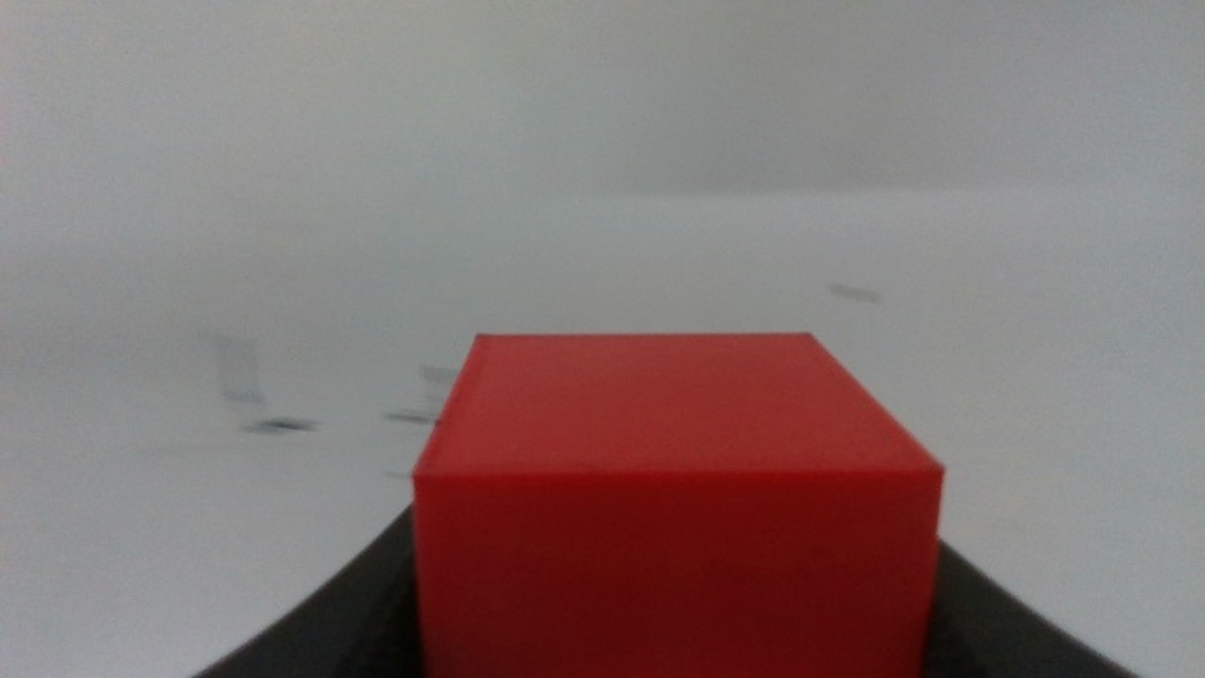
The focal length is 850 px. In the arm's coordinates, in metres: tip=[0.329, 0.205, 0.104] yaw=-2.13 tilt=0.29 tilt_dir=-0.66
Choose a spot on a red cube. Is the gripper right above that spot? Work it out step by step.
Red cube: pixel (676, 498)
Where the gripper would land: (642, 573)
Error right in the picture ≈ 0.001 m
Error up in the picture ≈ 0.019 m
Picture right, in the arm's axes = (cos(yaw), sin(yaw)) = (cos(-2.13), sin(-2.13)) = (-0.531, -0.848)
Picture up, in the arm's axes = (-sin(yaw), cos(yaw)) = (0.848, -0.531)
Move = error right × picture right + error up × picture up = 0.001 × (-0.531, -0.848) + 0.019 × (0.848, -0.531) = (0.016, -0.011) m
New position = tip + move = (0.329, 0.205) + (0.016, -0.011) = (0.345, 0.194) m
Length of the move = √(0.016² + (-0.011)²) = 0.019 m
Lined up (within 0.02 m)? 0.019 < 0.02, so yes
